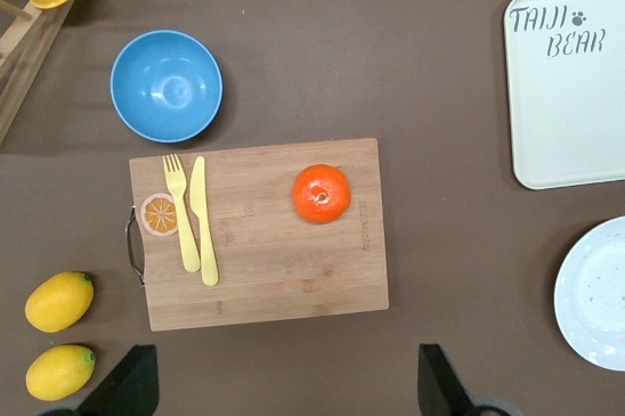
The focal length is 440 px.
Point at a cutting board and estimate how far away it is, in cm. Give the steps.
Location: (286, 267)
Endpoints: (142, 244), (382, 223)
Size in pixels = sqrt((382 - 142)^2 + (244 - 223)^2) = 241 px
True size: about 32.4 cm
Distance from the camera = focal length * true size / size in pixels = 440 * 32.4 / 241 = 59.2 cm
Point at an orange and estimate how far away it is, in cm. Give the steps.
Location: (322, 194)
Endpoints: (292, 193), (350, 193)
Size in pixels = 350 - 292 = 58 px
True size: about 7.2 cm
Distance from the camera = focal length * true size / size in pixels = 440 * 7.2 / 58 = 54.6 cm
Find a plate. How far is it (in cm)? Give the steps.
Location: (616, 287)
Endpoints: (616, 218), (616, 369)
Size in pixels = 369 - 218 = 151 px
True size: about 22.1 cm
Distance from the camera = focal length * true size / size in pixels = 440 * 22.1 / 151 = 64.4 cm
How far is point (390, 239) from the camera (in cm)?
61.7
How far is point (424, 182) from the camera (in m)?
0.613
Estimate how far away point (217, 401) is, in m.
0.627
